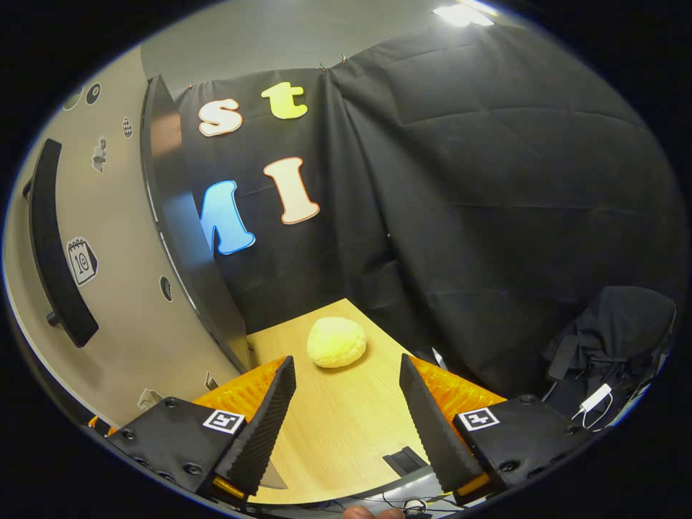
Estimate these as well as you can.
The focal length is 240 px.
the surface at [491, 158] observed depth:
51.3cm
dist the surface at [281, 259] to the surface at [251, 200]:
28.1cm
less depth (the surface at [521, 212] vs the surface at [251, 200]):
The surface at [521, 212]
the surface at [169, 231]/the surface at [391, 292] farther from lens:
The surface at [391, 292]
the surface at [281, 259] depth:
86.5cm
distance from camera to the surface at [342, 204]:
91.2cm
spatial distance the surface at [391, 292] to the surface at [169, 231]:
86.0cm
